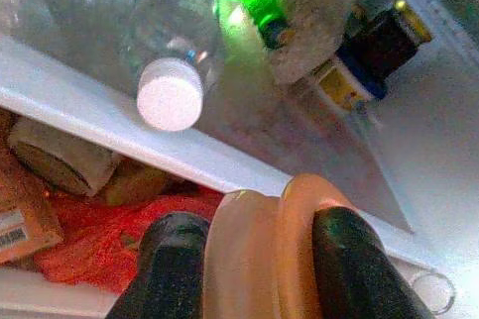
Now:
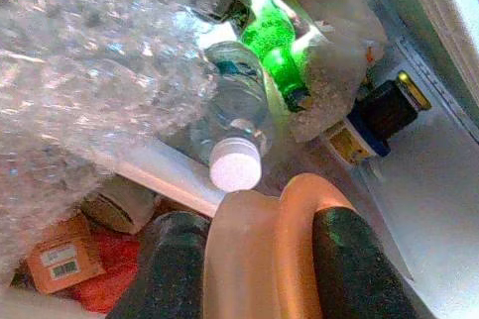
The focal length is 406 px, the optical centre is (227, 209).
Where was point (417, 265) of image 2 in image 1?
[417, 218]
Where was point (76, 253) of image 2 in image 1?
[24, 219]
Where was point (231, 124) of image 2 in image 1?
[168, 45]
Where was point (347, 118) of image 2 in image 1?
[336, 56]
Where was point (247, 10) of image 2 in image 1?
out of view
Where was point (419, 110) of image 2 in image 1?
[419, 43]
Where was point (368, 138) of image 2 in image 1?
[362, 78]
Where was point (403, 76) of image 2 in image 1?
[400, 4]
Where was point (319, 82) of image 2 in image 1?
[301, 12]
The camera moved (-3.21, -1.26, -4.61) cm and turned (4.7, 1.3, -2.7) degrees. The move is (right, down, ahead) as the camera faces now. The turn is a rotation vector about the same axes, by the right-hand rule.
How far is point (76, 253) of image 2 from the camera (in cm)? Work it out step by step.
Match in image 1: (24, 219)
Lens distortion: small
Without the rotation = (24, 219) rotated by (-4.7, -1.3, 2.7) degrees = (10, 243)
Parallax in x = 10 - 76 = -66 px
Pixels from centre = 10 - 227 = -217 px
Depth = (focal length * move right - pixels from centre * move ahead) / parallax = (406 * (-3.21) - (-217) * (-4.61)) / (-66) = (-1303.26 - 1000.37) / (-66) = -2303.63 / (-66) = 34.9 cm
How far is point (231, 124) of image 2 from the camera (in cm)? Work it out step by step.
Match in image 1: (168, 45)
Lens distortion: small
Without the rotation = (168, 45) rotated by (-4.7, -1.3, 2.7) degrees = (167, 79)
Parallax in x = 167 - 231 = -64 px
Pixels from centre = 167 - 227 = -60 px
Depth = (focal length * move right - pixels from centre * move ahead) / parallax = (406 * (-3.21) - (-60) * (-4.61)) / (-64) = (-1303.26 - 276.6) / (-64) = -1579.86 / (-64) = 24.7 cm
